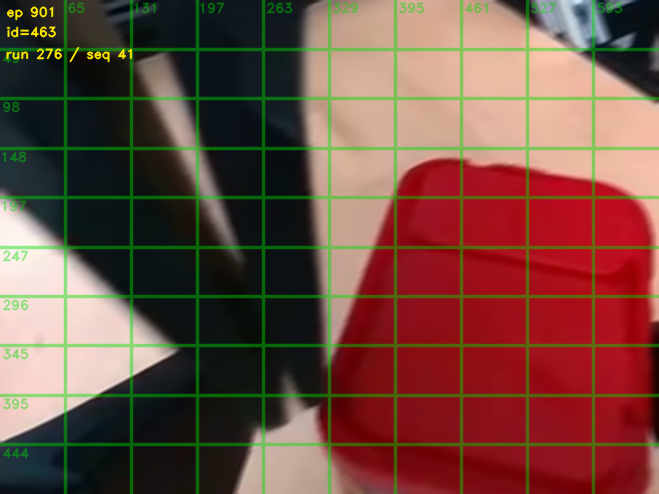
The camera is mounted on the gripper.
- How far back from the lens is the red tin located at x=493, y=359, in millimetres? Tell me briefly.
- 89 mm.
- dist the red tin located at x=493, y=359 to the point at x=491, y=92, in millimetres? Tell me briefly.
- Straight line: 201 mm.
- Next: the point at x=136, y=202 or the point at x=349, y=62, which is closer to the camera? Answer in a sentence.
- The point at x=136, y=202 is closer.
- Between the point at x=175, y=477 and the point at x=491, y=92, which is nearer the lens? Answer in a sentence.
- The point at x=175, y=477 sits closer.
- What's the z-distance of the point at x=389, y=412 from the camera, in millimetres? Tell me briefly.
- Roughly 85 mm from the viewpoint.
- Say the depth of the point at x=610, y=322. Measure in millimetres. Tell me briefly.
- Close to 91 mm.
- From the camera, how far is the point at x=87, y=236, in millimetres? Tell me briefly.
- Somewhere near 67 mm.
